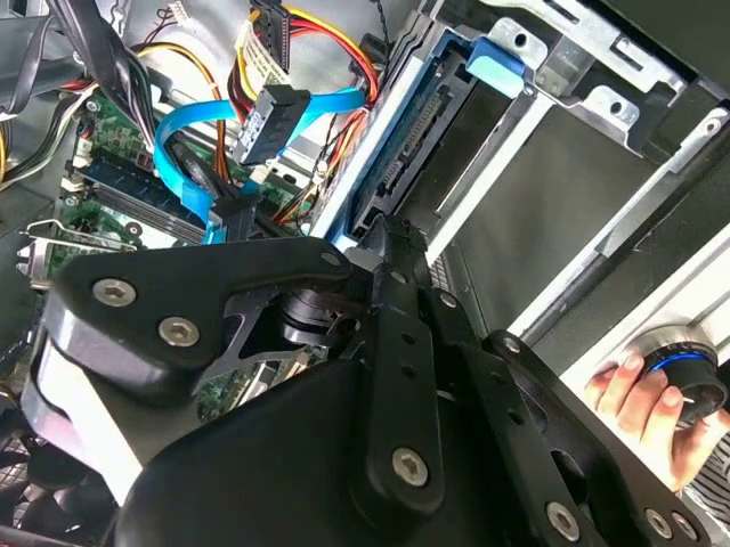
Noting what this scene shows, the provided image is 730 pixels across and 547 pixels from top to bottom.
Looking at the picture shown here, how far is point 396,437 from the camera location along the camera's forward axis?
0.219 feet

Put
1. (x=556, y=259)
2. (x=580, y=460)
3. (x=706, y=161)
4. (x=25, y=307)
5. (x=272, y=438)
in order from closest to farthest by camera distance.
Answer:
(x=272, y=438) → (x=580, y=460) → (x=706, y=161) → (x=556, y=259) → (x=25, y=307)

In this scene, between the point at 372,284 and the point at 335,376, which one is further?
the point at 372,284

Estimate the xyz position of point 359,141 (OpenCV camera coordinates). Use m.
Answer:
(-0.001, -0.048, 0.169)

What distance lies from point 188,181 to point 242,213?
2.3 cm

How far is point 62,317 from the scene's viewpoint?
0.212ft

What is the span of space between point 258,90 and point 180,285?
0.270 ft

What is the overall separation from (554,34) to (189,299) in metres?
0.121

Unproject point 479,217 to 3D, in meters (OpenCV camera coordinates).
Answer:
(0.075, -0.035, 0.292)

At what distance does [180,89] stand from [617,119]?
247 mm

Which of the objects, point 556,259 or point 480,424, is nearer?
point 480,424

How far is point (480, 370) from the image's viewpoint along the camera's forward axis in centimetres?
9.3

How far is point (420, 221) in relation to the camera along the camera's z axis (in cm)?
16.1

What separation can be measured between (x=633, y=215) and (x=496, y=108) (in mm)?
55

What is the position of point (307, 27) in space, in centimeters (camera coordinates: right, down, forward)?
(-2.0, -9.0, 16.6)

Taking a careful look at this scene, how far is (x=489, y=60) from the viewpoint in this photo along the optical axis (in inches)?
4.83

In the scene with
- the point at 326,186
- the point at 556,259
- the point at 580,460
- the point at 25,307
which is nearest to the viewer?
the point at 580,460

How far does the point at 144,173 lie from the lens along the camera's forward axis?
0.961 feet

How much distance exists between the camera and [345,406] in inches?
3.01

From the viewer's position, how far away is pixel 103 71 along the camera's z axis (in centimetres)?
18.1

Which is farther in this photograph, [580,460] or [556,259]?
[556,259]

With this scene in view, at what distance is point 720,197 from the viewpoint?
5.11 inches

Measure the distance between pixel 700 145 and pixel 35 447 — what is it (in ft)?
1.344
